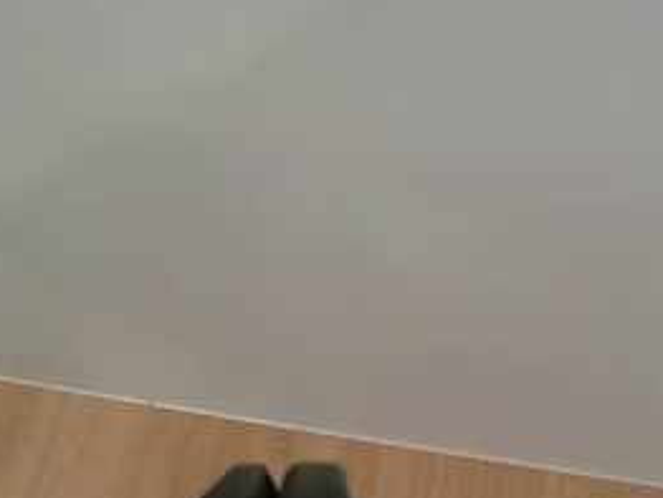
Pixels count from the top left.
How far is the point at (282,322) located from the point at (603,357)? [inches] approximately 5.4 inches
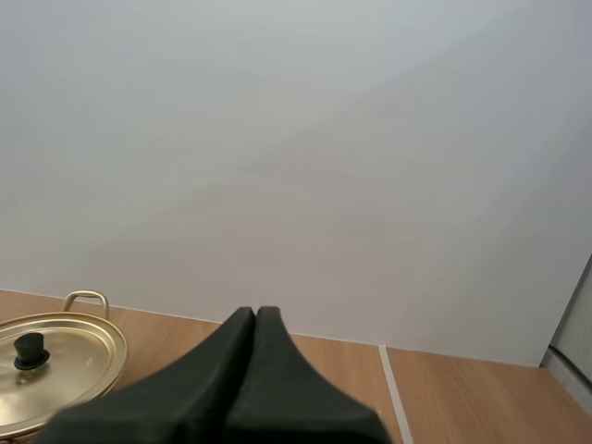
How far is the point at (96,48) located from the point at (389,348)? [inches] approximately 22.9 inches
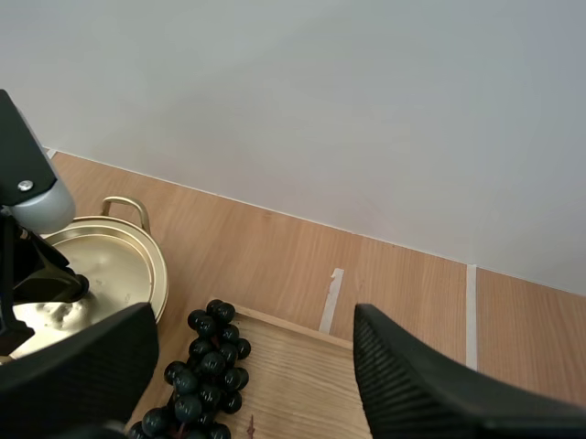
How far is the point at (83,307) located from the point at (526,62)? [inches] approximately 16.2 inches
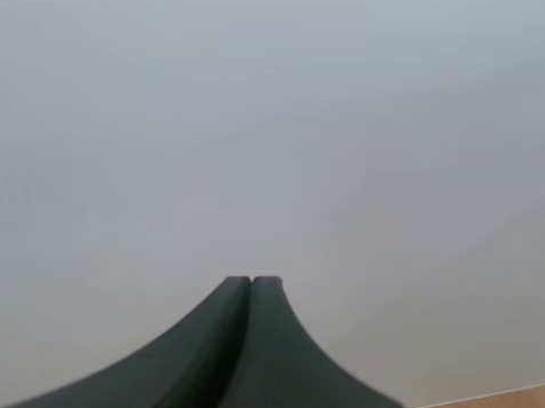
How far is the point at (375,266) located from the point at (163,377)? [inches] approximately 14.4 inches
